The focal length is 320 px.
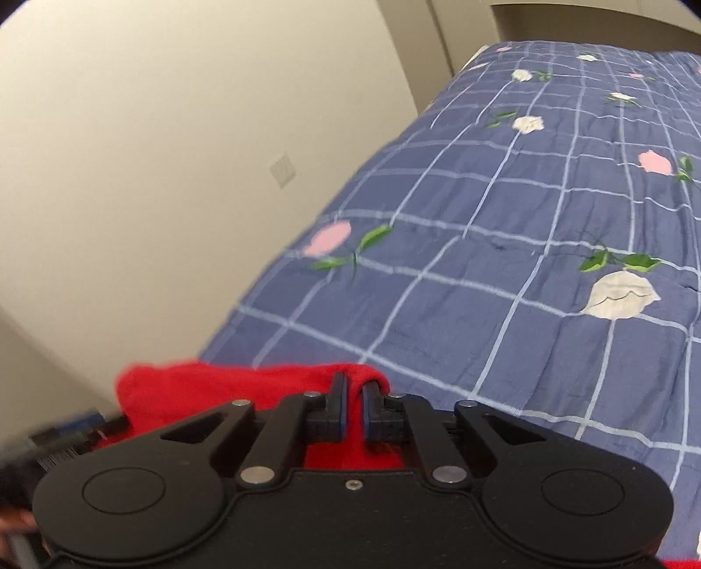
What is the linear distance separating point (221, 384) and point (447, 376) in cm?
13.1

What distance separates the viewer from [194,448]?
61 mm

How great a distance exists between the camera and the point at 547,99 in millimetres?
347

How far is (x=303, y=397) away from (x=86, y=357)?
95.9 cm

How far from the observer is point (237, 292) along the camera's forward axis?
3.458 feet

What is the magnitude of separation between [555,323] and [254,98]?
3.532ft

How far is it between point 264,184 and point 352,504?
1.103 m

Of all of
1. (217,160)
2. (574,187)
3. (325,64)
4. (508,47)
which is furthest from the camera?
(325,64)

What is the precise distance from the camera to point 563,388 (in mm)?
145

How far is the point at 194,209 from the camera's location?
0.864 m

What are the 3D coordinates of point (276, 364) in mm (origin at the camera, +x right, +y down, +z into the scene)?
(-54, 44, 222)

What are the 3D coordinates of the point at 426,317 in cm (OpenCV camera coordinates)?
(4.5, 1.0, 20.4)

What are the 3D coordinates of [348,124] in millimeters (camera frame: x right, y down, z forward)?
(-28, -724, 1212)

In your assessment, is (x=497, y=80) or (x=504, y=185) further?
(x=497, y=80)

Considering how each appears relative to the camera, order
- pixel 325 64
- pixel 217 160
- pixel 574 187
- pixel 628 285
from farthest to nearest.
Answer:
pixel 325 64, pixel 217 160, pixel 574 187, pixel 628 285

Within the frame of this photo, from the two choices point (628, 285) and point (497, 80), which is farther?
point (497, 80)

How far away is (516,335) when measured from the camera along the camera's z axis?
0.574 feet

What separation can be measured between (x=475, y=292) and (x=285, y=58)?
1144mm

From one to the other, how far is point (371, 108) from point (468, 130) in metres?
1.137

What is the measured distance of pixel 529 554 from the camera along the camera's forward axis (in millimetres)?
33

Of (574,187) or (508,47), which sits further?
(508,47)

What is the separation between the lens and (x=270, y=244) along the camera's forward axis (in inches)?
43.58

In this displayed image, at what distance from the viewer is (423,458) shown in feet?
0.206
